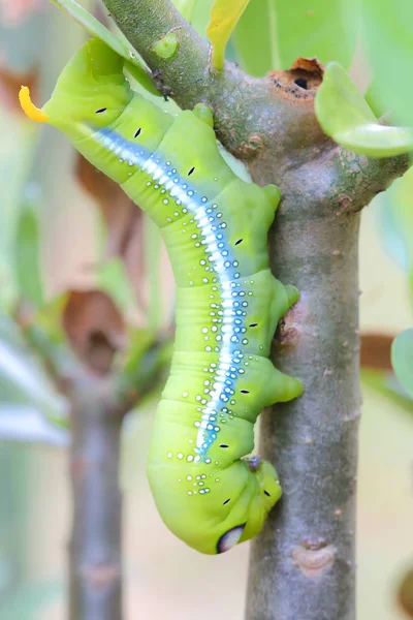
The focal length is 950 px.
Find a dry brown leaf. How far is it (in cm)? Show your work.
Location: (117, 222)
Edges: (80, 155), (144, 306)
Apparent size = √((144 - 80)² + (306 - 155)²) = 164 px
Physical size ≈ 3.1 cm
Depth = focal length × physical size / apparent size = 950 × 3.1 / 164 = 18.0 cm
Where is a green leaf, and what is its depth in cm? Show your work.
Location: (28, 255)
Edges: (27, 202), (30, 301)
Apparent size = √((30 - 27)² + (301 - 202)²) = 99 px
Physical size ≈ 1.9 cm
Depth = focal length × physical size / apparent size = 950 × 1.9 / 99 = 18.2 cm
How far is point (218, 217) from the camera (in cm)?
13.5
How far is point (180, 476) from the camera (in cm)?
13.4
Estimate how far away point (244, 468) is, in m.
0.138
